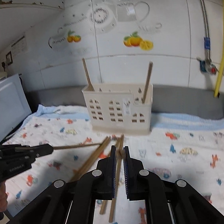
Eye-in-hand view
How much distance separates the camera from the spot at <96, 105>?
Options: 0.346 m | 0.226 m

0.346 m

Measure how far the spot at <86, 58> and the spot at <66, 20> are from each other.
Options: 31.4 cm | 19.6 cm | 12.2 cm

19.6 cm

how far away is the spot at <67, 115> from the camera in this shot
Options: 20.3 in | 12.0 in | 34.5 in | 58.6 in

20.3 in

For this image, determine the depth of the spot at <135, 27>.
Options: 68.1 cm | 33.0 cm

33.0 cm

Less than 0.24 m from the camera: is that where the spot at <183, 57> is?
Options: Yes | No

No

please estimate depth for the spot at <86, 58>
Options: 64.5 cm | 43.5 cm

43.5 cm

